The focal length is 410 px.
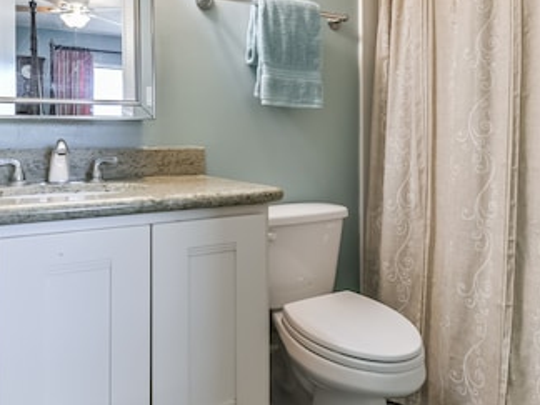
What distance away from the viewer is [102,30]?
1.31m

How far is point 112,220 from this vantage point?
932 millimetres

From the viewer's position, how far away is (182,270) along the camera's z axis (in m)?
1.02

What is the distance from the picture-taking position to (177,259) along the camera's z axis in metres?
1.01

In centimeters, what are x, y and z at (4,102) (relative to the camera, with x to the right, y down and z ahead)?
(-79, -30, 121)

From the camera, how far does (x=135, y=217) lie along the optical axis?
0.95m

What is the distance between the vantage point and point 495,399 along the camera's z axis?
136cm

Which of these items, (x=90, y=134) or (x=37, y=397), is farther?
(x=90, y=134)

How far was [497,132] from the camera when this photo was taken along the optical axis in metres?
1.29

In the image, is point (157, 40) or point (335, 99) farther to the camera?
point (335, 99)

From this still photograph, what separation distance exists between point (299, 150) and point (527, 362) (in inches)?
41.3

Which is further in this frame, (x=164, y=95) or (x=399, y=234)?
(x=399, y=234)

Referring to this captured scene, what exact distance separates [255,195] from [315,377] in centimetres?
57

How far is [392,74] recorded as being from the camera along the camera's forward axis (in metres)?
1.69

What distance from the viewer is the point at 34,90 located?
1245 mm

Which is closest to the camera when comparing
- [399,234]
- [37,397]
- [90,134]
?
[37,397]

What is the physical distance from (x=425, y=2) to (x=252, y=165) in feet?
3.06

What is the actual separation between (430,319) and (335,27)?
50.1 inches

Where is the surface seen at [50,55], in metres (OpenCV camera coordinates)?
(-0.69, -0.47, 1.25)

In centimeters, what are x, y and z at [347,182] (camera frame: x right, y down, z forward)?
(36, -11, 190)

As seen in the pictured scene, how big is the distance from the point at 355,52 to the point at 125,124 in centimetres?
108

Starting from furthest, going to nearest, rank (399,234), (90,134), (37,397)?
1. (399,234)
2. (90,134)
3. (37,397)

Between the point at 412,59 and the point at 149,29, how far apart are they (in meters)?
1.02
